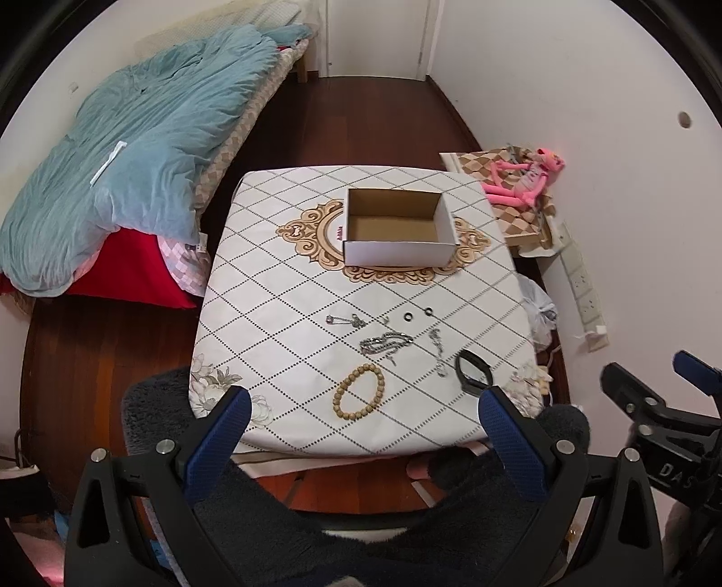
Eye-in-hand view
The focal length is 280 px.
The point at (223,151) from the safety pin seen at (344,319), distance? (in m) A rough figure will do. Approximately 0.62 metres.
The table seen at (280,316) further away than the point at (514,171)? No.
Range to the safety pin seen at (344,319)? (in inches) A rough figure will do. Approximately 17 inches.
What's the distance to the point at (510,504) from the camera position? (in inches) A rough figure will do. Approximately 10 inches.
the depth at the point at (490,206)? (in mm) Approximately 554 millimetres.
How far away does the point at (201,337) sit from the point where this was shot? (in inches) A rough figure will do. Approximately 16 inches.
